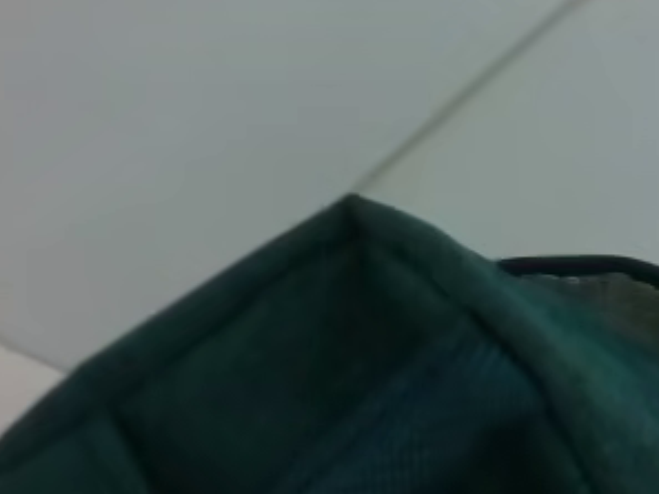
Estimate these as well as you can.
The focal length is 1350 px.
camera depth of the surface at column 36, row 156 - 16 inches
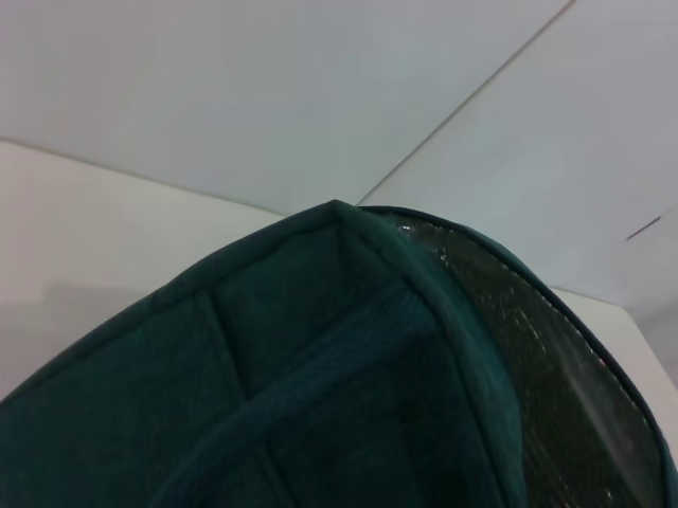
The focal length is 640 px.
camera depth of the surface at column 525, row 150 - 21 inches
